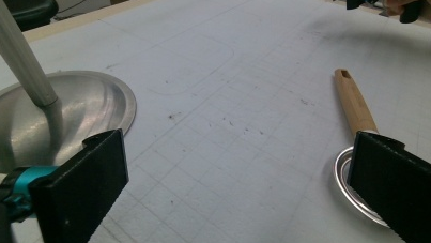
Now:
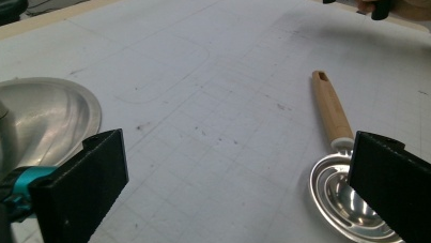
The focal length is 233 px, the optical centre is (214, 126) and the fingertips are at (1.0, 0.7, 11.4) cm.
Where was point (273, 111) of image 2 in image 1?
[296, 106]
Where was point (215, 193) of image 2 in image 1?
[243, 177]
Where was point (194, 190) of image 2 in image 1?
[223, 173]
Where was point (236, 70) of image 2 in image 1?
[260, 67]
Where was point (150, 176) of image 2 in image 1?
[182, 159]
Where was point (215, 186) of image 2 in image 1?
[243, 171]
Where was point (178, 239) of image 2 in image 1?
[210, 215]
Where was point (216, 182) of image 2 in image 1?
[244, 167]
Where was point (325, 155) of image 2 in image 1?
[348, 147]
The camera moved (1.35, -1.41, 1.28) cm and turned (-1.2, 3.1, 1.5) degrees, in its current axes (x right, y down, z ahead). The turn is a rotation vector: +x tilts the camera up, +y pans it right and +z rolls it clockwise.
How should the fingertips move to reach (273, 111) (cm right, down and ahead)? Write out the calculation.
Same point in image 1: (296, 106)
Lens distortion: small, but the shift is too small to rely on once the turn is undone
Estimated depth ≈ 24.4 cm
Right of the camera = (x − centre x) × depth / focal length = (273 − 214) × 24.4 / 233 = 6.2 cm
Down from the camera = (y − centre y) × depth / focal length = (111 − 126) × 24.4 / 233 = -1.6 cm
Offset = (right, down, depth) − fingertips = (6.2, -1.6, 24.4) − (1.0, 0.7, 11.4) = (5.2, -2.3, 13.0) cm
Between the fingers? no
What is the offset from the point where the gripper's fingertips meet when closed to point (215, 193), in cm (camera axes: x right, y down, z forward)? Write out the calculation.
Same point in image 1: (243, 177)
Lens distortion: small
Corrected for the turn = (243, 177) rotated by (1.2, -3.1, -1.5) degrees = (231, 171)
Disparity in y = 171 − 193 = -22 px
Pixels from centre = 171 − 126 = 45 px
Depth = (focal length × move down − pixels from centre × move ahead) / disparity = (233 × (-1.41) − 45 × 1.28) / (-22) = (-328.53 − 57.6) / (-22) = -386.13 / (-22) = 17.6 cm
Right of the camera = (x − centre x) × depth / focal length = (215 − 214) × 17.6 / 233 = 0.1 cm
Down from the camera = (y − centre y) × depth / focal length = (193 − 126) × 17.6 / 233 = 5.1 cm
Offset = (right, down, depth) − fingertips = (0.1, 5.1, 17.6) − (1.0, 0.7, 11.4) = (-0.9, 4.4, 6.2) cm
Between the fingers? no
